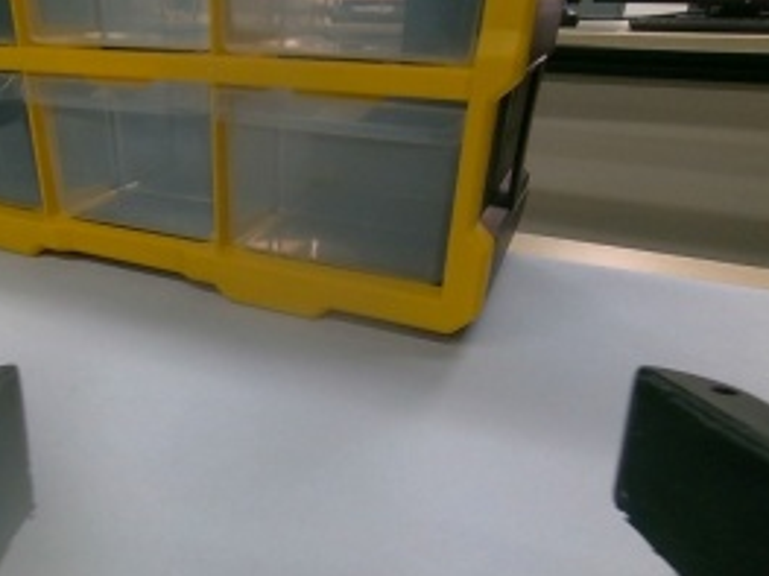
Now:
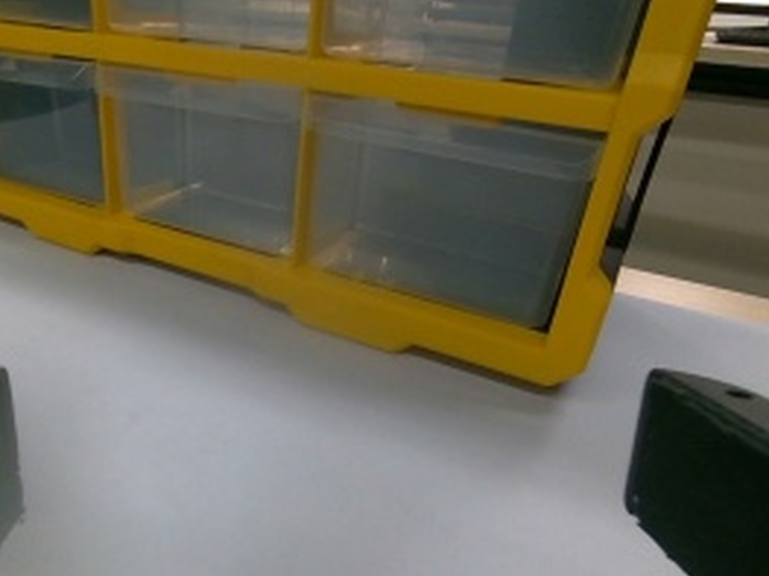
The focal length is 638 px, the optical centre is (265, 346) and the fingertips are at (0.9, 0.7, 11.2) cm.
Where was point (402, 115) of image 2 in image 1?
[299, 101]
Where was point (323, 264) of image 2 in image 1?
[244, 244]
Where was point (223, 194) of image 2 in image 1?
[158, 192]
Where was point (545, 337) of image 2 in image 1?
[440, 290]
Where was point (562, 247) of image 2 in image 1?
[446, 207]
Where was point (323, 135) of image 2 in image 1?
[232, 125]
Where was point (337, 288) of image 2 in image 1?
[258, 264]
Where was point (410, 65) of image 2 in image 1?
[302, 56]
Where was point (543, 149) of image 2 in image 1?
[418, 121]
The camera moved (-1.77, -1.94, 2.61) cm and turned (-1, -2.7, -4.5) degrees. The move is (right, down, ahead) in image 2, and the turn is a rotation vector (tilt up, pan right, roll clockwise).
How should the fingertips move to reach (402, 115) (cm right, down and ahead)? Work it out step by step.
Same point in image 1: (299, 101)
Lens distortion: small
With the camera's turn undone = (299, 101) rotated by (1, 2.7, 4.5) degrees = (349, 92)
Parallax in x = 349 - 402 = -53 px
Pixels from centre = 349 - 265 = 84 px
Depth = (focal length · move right - pixels from centre · move ahead) / parallax = (638 · (-1.77) - 84 · 2.61) / (-53) = (-1129.26 - 219.24) / (-53) = -1348.5 / (-53) = 25.4 cm
Right of the camera = (x - centre x) · depth / focal length = (402 - 265) · 25.4 / 638 = 5.5 cm
Down from the camera = (y - centre y) · depth / focal length = (115 - 346) · 25.4 / 638 = -9.2 cm
Offset = (right, down, depth) - fingertips = (5.5, -9.2, 25.4) - (0.9, 0.7, 11.2) = (4.6, -9.9, 14.2) cm
Is that point where the fingertips would close? no
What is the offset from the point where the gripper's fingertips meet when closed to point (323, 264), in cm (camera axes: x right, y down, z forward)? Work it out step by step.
Same point in image 1: (244, 244)
Lens distortion: small
With the camera's turn undone = (244, 244) rotated by (1, 2.7, 4.5) degrees = (283, 232)
Parallax in x = 283 - 323 = -40 px
Pixels from centre = 283 - 265 = 18 px
Depth = (focal length · move right - pixels from centre · move ahead) / parallax = (638 · (-1.77) - 18 · 2.61) / (-40) = (-1129.26 - 46.98) / (-40) = -1176.24 / (-40) = 29.4 cm
Right of the camera = (x - centre x) · depth / focal length = (323 - 265) · 29.4 / 638 = 2.7 cm
Down from the camera = (y - centre y) · depth / focal length = (264 - 346) · 29.4 / 638 = -3.8 cm
Offset = (right, down, depth) - fingertips = (2.7, -3.8, 29.4) - (0.9, 0.7, 11.2) = (1.8, -4.5, 18.2) cm
Is that point where the fingertips would close? no
